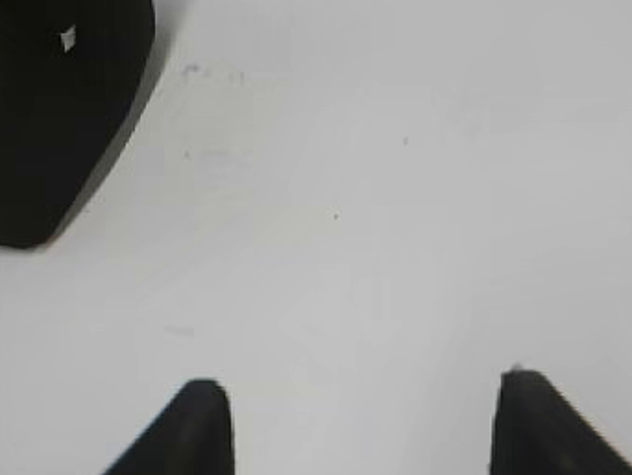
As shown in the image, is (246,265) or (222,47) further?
(222,47)

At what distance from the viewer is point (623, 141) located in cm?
42.1

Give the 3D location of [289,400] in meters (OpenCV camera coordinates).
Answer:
(-0.011, 0.064, 0.357)

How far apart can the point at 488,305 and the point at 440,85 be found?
128 millimetres

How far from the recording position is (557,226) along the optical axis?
39.6 centimetres

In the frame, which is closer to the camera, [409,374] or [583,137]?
[409,374]

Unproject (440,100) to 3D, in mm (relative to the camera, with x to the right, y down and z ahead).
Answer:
(61, -67, 443)

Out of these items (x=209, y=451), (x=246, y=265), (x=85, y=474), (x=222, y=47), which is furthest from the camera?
(x=222, y=47)

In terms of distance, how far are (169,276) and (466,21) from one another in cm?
20.8

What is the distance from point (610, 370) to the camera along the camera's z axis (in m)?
0.354

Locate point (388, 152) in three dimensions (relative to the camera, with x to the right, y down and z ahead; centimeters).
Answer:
(3.5, -4.0, 42.7)

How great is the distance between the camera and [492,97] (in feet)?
1.452

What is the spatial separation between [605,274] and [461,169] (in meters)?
0.083

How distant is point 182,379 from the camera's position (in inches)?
14.42

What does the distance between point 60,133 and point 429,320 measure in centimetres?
18.1

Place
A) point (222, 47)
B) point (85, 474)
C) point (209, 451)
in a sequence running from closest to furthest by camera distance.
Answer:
point (209, 451)
point (85, 474)
point (222, 47)

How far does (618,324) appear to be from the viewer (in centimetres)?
36.5

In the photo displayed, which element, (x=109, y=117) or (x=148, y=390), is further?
(x=109, y=117)

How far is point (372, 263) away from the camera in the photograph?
392 mm

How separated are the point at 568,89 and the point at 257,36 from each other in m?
0.161

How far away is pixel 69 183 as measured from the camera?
41.6cm

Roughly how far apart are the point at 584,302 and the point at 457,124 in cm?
11.1

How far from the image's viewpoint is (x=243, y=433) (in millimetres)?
351
